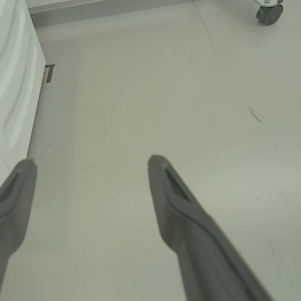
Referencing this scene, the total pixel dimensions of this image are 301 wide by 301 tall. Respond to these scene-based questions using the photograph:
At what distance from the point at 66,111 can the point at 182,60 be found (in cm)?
32.7

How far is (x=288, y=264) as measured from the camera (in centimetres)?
44.0

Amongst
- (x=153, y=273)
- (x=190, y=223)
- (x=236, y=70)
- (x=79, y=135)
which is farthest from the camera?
(x=236, y=70)

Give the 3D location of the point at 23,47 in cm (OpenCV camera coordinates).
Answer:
(-26.5, -21.7, 55.1)

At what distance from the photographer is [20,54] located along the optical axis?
528 millimetres

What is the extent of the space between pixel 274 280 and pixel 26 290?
0.352 m

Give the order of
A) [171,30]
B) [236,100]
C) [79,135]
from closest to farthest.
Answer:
[79,135] < [236,100] < [171,30]

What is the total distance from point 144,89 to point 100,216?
1.087 feet

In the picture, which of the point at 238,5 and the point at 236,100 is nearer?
the point at 236,100

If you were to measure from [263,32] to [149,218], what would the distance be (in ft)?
2.012

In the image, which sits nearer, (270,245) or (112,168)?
(270,245)

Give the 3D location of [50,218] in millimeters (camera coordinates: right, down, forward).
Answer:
(-171, 122, 477)

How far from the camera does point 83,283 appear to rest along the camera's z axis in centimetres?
41.8

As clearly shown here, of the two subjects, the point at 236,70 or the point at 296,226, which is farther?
the point at 236,70

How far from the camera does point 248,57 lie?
733 millimetres

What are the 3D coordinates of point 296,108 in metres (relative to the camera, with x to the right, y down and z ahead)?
(0.291, -0.085, 0.624)

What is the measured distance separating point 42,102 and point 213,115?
1.296ft

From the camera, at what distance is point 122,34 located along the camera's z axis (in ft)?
2.722

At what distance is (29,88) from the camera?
58.1cm

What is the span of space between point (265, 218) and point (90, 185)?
28.9 cm

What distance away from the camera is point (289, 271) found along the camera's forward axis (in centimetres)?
43.5

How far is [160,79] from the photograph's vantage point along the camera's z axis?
69.7 cm

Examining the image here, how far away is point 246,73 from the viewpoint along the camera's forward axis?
0.699 metres
